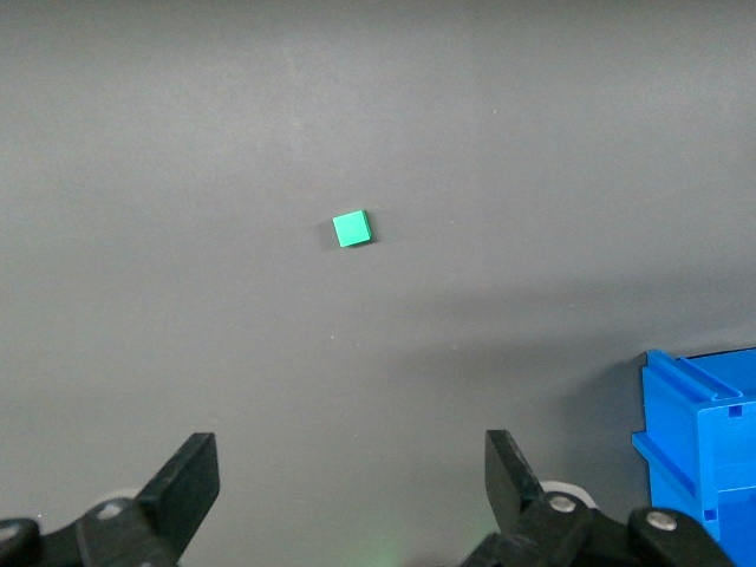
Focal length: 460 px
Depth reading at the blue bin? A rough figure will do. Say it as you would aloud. Forty-six centimetres
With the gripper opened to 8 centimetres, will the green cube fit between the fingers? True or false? True
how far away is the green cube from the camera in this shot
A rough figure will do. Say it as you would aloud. Fifty-four centimetres
